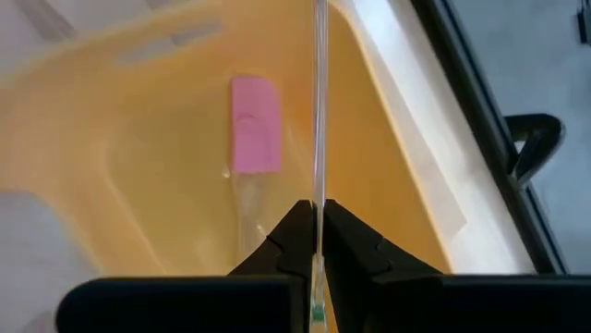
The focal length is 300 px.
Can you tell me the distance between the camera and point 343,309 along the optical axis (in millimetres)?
75

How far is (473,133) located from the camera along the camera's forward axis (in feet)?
0.890

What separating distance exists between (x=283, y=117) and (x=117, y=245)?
12.4 centimetres

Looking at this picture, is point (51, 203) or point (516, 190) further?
point (516, 190)

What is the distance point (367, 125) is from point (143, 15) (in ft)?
0.518

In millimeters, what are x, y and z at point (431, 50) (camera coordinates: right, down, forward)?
(116, -96, 252)

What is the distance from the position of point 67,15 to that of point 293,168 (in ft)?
0.496

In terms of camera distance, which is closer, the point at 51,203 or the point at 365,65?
the point at 51,203

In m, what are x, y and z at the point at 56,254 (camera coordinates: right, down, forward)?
(-0.123, 0.047, 0.154)

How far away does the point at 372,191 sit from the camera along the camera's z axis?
0.221 metres

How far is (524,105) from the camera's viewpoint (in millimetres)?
296

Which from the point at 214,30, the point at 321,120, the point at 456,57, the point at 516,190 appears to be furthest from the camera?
the point at 516,190

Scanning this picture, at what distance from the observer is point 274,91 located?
199mm

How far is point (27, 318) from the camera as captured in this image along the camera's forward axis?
5.90 inches

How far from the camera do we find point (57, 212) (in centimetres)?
15.4

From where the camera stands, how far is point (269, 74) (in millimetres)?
197

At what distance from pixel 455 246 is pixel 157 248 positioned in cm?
23.8
